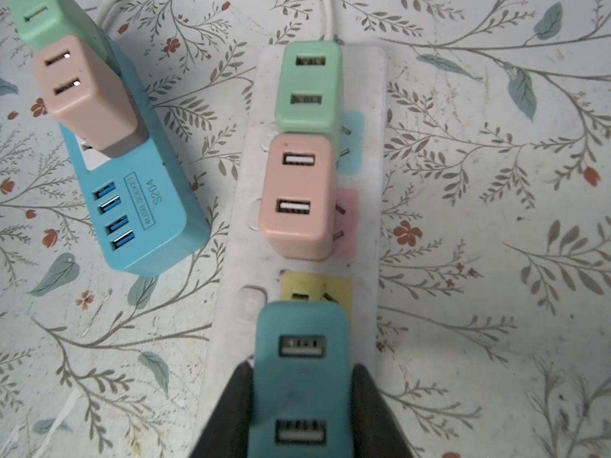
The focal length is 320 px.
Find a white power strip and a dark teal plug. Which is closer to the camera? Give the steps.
White power strip: pixel (254, 267), depth: about 16.0 cm
Dark teal plug: pixel (302, 445), depth: about 7.7 cm
Depths: 7.7 < 16.0
Closer to the camera: dark teal plug
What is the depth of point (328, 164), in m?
0.121
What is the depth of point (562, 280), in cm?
16.8
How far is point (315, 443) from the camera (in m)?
0.077
